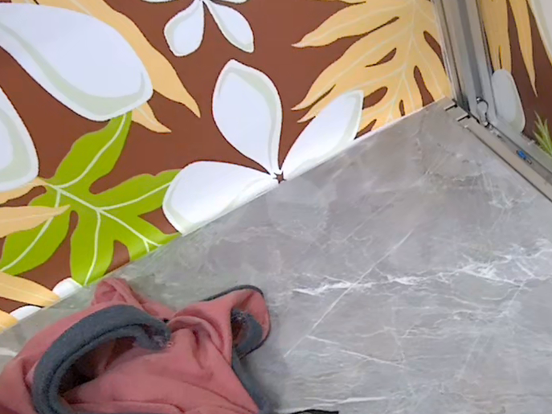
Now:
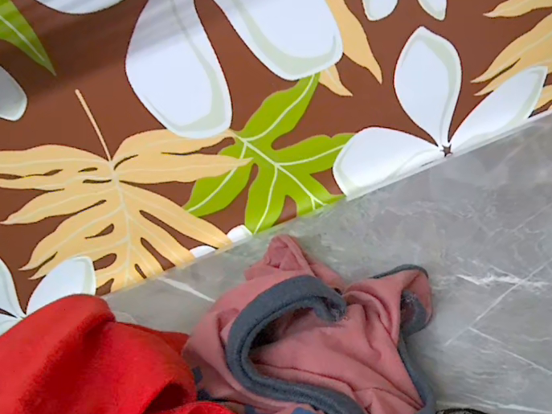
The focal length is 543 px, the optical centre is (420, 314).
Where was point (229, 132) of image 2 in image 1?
[38, 180]
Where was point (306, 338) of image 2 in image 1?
[128, 369]
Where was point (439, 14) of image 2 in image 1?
[247, 46]
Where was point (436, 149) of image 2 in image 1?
[268, 176]
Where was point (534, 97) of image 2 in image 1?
[356, 120]
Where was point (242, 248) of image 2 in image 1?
[69, 301]
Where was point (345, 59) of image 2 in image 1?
[156, 96]
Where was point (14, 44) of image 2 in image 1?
out of view
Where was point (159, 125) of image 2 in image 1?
out of view
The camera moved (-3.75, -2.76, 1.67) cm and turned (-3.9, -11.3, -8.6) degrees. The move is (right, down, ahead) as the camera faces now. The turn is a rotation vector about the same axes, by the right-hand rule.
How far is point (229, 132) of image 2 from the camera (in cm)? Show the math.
In image 1: (38, 180)
Lens distortion: small, but non-square pixels can throw off triangulation
Depth ≈ 51.4 cm
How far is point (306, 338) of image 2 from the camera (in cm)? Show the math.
In image 1: (128, 369)
Lens distortion: small
With the camera's turn undone = (128, 369) rotated by (3.9, 11.3, 8.6) degrees = (253, 296)
Parallax in x = 253 - 306 = -53 px
Pixels from centre = 253 - 420 = -167 px
Depth = (focal length · move right - pixels from centre · move ahead) / parallax = (543 · (-3.75) - (-167) · 1.67) / (-53) = (-2036.25 - (-278.89)) / (-53) = -1757.36 / (-53) = 33.2 cm
